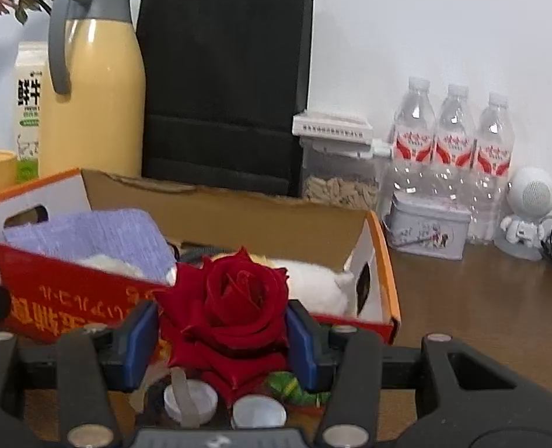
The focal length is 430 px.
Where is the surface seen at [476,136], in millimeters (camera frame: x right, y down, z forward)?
(301, -125, 588)

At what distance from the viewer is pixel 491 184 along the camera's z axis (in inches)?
22.75

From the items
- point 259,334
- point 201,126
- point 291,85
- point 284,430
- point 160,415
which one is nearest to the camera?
point 284,430

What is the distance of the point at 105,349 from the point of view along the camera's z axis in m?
0.09

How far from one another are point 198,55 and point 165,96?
7.7 centimetres

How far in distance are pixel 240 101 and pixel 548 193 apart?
0.47 meters

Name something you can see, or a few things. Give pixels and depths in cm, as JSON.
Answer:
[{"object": "red rose", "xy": [229, 311], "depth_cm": 13.3}]

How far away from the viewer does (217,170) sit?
0.59 meters

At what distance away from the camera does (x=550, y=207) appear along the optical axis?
557 millimetres

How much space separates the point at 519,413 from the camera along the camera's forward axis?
0.195 feet

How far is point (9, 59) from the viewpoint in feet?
2.39

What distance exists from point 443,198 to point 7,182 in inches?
22.83

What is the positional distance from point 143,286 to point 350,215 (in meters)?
0.25

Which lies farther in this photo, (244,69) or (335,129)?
(244,69)

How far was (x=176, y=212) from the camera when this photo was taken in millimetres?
457

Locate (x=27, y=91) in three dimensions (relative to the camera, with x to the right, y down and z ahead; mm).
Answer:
(-366, -199, 548)

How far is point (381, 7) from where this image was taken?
1.948 ft

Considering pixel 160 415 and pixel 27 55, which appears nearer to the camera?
pixel 160 415
